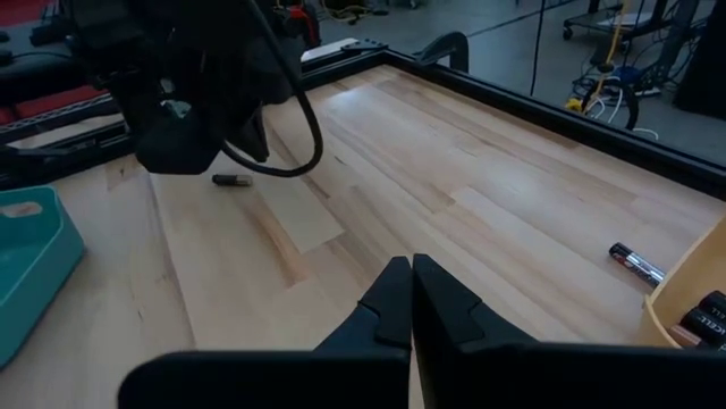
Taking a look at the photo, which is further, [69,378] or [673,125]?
[673,125]

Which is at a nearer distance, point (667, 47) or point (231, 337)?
point (231, 337)

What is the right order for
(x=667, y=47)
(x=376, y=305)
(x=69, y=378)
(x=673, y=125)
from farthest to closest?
(x=667, y=47), (x=673, y=125), (x=69, y=378), (x=376, y=305)

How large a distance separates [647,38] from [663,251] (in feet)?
10.202

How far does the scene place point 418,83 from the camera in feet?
1.743

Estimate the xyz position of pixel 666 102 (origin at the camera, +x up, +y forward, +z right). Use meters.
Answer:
(0.565, 1.995, 1.642)

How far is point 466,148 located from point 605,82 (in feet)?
6.196

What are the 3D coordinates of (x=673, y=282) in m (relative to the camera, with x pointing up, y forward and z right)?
(-0.042, 0.200, 0.168)

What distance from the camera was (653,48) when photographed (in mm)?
2434

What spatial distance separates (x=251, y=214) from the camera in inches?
13.56

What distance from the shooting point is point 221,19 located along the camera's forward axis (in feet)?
0.701

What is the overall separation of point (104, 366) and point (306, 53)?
0.580 metres

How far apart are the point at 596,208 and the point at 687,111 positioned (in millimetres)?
2240

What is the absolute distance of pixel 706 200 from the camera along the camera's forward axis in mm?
289

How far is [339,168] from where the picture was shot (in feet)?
1.267

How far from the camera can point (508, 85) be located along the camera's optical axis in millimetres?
2413

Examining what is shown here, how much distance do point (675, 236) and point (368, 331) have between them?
0.303 m

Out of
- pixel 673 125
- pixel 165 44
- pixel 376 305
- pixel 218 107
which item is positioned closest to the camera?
pixel 376 305

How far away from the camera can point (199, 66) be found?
0.911ft

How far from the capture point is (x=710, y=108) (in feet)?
6.000

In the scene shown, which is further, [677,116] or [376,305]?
[677,116]

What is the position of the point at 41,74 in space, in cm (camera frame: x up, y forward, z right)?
(23.4, 64.9, -57.8)

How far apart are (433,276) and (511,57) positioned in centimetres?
311.6
